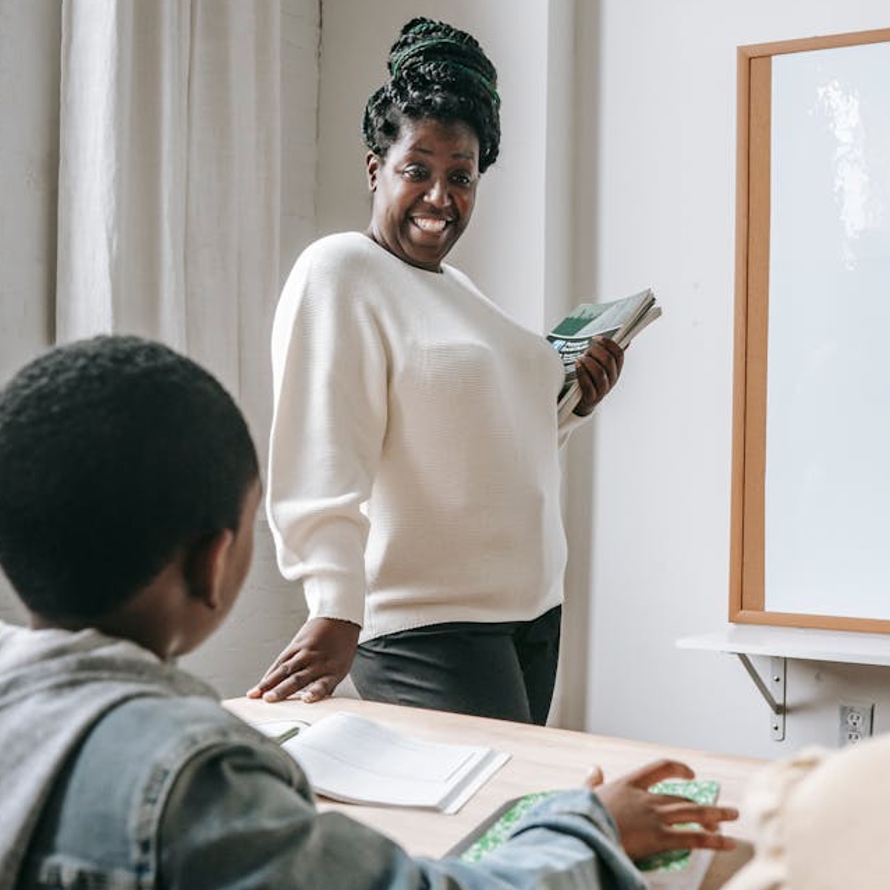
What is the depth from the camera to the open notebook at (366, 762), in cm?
129.7
